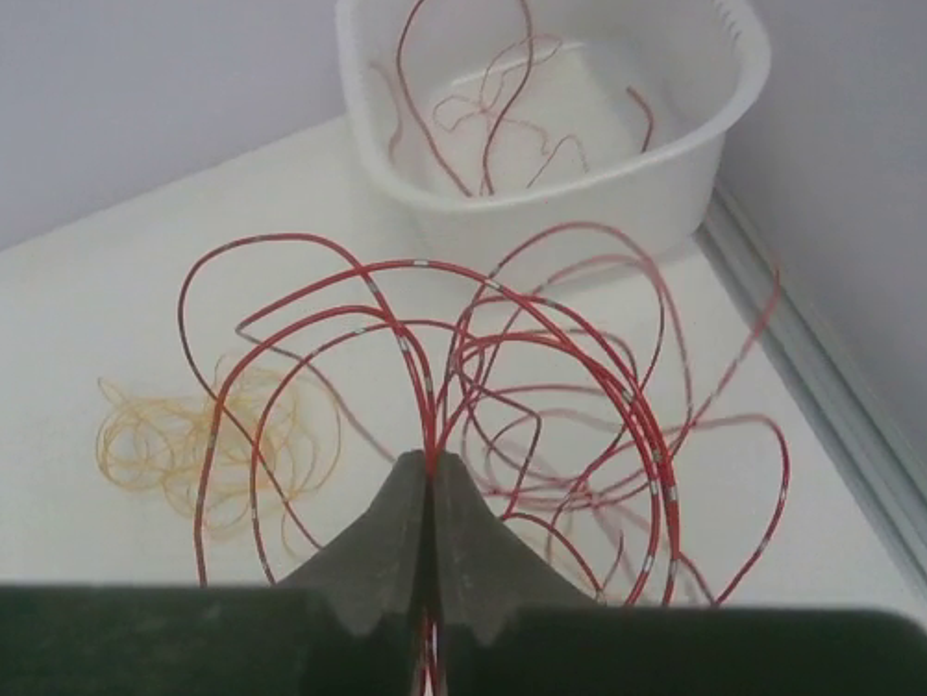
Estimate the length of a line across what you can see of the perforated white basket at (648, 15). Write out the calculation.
Physical size ≈ 30.8 cm
Edges: (348, 114), (765, 79)
Size in the image = √((765 - 348)² + (114 - 79)²) = 418 px
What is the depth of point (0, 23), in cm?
64.0
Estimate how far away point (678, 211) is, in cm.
55.8
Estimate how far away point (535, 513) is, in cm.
52.5
